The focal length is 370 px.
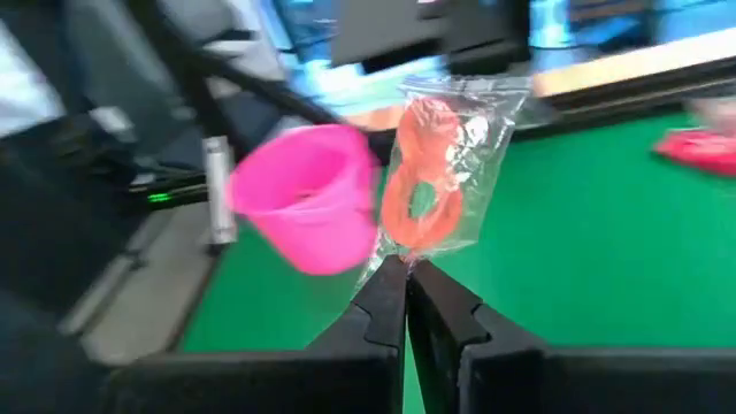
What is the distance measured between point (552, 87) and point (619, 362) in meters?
0.609

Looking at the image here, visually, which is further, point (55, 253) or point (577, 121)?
point (55, 253)

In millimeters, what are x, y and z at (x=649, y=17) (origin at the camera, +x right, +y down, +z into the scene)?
(1537, -1068, 2072)

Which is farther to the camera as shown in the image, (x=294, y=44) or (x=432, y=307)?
(x=294, y=44)

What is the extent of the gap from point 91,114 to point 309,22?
9.996 ft

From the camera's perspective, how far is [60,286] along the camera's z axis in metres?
1.743

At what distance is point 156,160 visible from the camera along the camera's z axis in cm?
158.2

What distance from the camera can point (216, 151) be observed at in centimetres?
53.5

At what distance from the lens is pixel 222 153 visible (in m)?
0.536

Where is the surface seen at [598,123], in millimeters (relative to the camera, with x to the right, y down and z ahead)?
(283, -107, 469)

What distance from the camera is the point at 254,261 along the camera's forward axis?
0.478 metres

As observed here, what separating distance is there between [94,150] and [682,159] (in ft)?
2.583

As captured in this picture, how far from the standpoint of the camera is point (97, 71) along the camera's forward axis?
1.422 m

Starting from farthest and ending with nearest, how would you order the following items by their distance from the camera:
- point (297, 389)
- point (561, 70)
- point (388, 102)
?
point (388, 102), point (561, 70), point (297, 389)

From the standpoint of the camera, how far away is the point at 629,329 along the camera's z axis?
28.6 centimetres

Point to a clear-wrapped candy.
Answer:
(437, 161)

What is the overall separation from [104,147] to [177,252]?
62.11 inches

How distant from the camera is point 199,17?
2.720 meters
